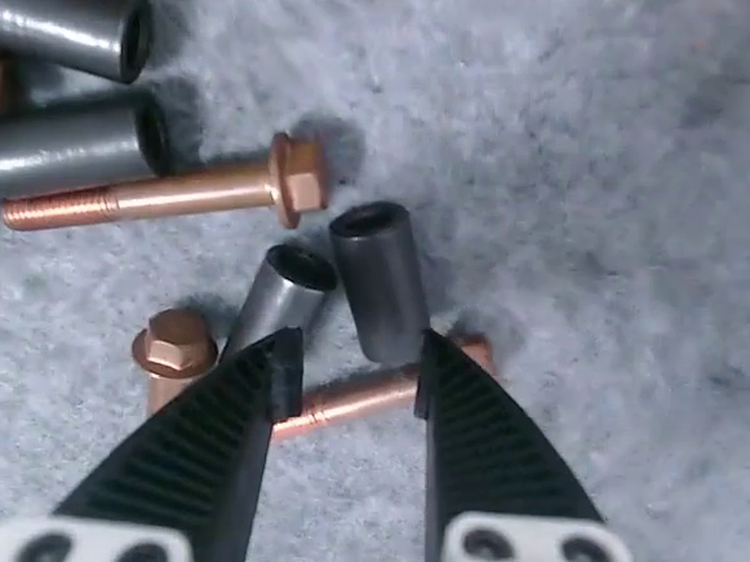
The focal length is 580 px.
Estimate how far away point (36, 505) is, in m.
0.183
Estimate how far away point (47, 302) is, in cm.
15.3
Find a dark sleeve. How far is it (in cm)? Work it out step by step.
Location: (381, 282)
Opposite edges: (365, 204), (398, 365)
Apparent size = sqrt((398 - 365)^2 + (365 - 204)^2) = 164 px
True size ≈ 4.0 cm
Depth = focal length * true size / apparent size = 580 * 4.0 / 164 = 14.1 cm
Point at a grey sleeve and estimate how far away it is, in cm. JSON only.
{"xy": [276, 302], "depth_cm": 13.5}
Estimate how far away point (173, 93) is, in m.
0.131
